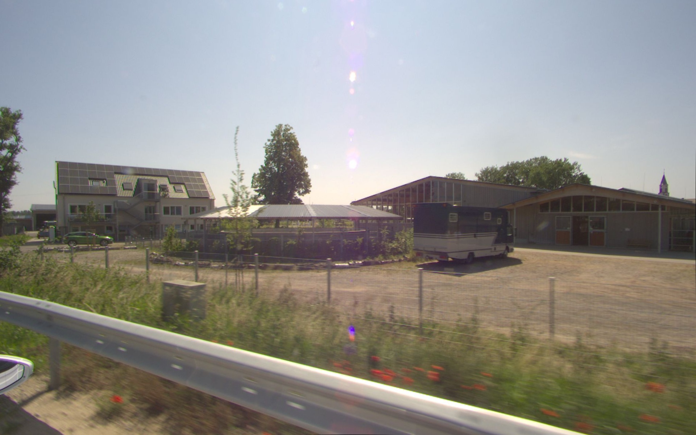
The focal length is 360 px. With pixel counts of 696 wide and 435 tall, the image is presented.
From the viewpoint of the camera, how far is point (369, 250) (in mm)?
23972

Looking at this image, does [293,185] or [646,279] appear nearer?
[646,279]

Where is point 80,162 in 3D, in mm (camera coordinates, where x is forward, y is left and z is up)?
(50654, 38101, 8470)

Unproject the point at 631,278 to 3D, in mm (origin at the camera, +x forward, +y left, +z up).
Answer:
(17710, -14099, -2587)

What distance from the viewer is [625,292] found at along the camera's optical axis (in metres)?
14.5

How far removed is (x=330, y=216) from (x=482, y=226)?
9.88 m

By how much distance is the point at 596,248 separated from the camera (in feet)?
102

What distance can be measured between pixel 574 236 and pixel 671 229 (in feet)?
24.3

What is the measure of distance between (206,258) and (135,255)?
323 inches

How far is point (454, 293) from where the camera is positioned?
547 inches

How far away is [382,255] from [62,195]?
146 ft

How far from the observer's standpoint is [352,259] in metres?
22.9

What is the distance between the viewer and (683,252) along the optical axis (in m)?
27.5

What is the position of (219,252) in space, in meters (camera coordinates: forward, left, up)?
(24.58, 8.93, -1.91)

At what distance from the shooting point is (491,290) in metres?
14.6

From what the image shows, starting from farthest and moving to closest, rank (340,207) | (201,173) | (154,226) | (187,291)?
(201,173) → (154,226) → (340,207) → (187,291)

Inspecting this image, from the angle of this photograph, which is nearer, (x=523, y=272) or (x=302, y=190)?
(x=523, y=272)

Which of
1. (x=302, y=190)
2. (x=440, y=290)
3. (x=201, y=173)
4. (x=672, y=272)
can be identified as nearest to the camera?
(x=440, y=290)

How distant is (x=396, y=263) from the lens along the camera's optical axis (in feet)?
74.3

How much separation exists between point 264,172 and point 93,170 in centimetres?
2601

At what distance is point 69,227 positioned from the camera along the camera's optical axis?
4601 centimetres

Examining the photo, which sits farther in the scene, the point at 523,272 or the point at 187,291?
the point at 523,272

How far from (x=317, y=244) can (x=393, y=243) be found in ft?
18.7
